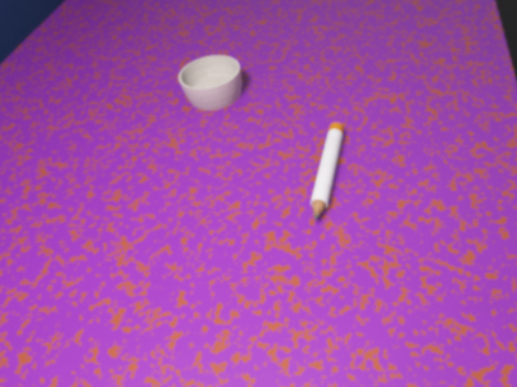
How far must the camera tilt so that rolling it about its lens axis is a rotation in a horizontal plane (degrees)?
about 46°
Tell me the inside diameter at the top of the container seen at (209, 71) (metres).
about 0.076 m
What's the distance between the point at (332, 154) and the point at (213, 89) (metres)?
about 0.191 m
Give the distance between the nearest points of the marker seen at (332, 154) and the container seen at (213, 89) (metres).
about 0.146 m
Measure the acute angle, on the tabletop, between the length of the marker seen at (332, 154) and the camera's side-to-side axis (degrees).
about 75°
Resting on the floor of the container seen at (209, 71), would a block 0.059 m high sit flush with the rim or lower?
nope
